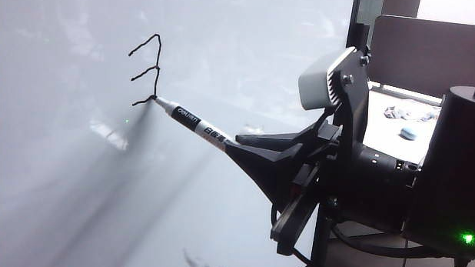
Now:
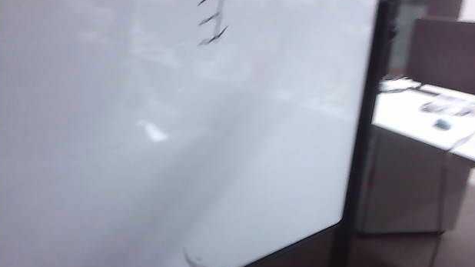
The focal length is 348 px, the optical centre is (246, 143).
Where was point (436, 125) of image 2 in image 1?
[402, 133]
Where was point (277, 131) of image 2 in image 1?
[241, 186]
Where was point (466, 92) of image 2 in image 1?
[424, 93]
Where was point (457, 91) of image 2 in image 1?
[418, 92]
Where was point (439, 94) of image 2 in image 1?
[399, 96]
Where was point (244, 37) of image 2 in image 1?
[195, 88]
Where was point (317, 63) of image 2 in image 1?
[284, 103]
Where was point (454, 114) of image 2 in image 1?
[418, 120]
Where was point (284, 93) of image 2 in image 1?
hidden
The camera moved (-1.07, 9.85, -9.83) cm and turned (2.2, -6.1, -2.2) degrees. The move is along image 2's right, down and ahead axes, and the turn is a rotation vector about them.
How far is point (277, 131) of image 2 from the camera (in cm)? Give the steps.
Match in image 1: (241, 186)
Lens distortion: small
With the camera's turn undone = (241, 186) rotated by (-2.2, 6.1, 2.2) degrees = (276, 200)
Disparity in y = 200 - 131 = 69 px
Pixels from centre = 200 - 143 = 57 px
Depth = (focal length * move down - pixels from centre * move ahead) / disparity = (348 * 9.85 - 57 * (-9.83)) / 69 = (3427.8 - (-560.31)) / 69 = 3988.11 / 69 = 57.8 cm
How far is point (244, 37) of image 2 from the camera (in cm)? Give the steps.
Match in image 1: (195, 88)
Lens distortion: small
With the camera's turn undone = (195, 88) rotated by (-2.2, 6.1, 2.2) degrees = (234, 101)
Disparity in y = 101 - 37 = 64 px
Pixels from centre = 101 - 143 = -42 px
Depth = (focal length * move down - pixels from centre * move ahead) / disparity = (348 * 9.85 - (-42) * (-9.83)) / 64 = (3427.8 - 412.86) / 64 = 3014.94 / 64 = 47.1 cm
